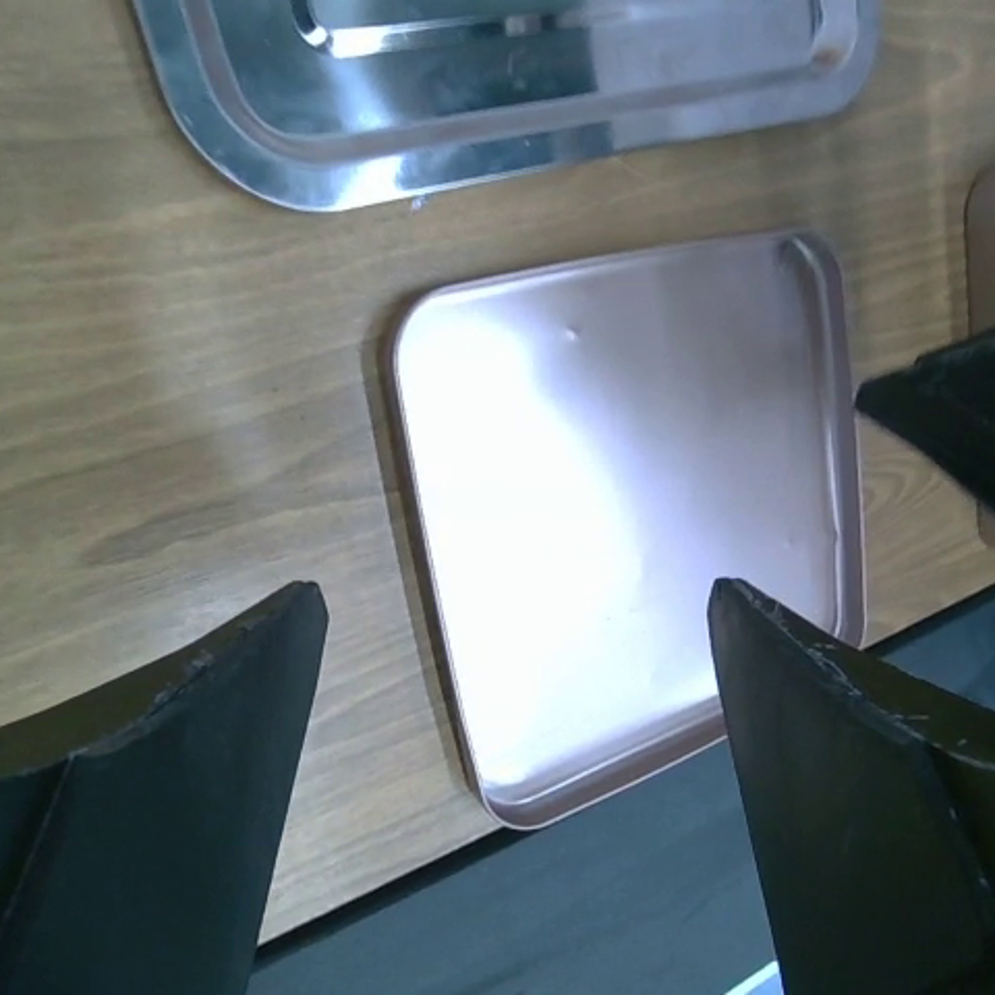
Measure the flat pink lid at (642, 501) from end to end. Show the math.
Real span ≈ 19.4 cm
Edges: (599, 258), (687, 754)
Span in the image = √((687 − 599)² + (754 − 258)²) = 504 px
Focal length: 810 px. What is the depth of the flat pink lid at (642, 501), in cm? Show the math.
Distance from the camera = focal length × real span ÷ span in the image = 810 × 19.4 ÷ 504 = 31.2 cm
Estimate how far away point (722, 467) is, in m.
0.314
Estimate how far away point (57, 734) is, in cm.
8.0
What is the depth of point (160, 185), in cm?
21.2
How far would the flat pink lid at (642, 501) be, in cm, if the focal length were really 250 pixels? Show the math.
Distance from the camera = focal length × real span ÷ span in the image = 250 × 19.4 ÷ 504 = 9.6 cm
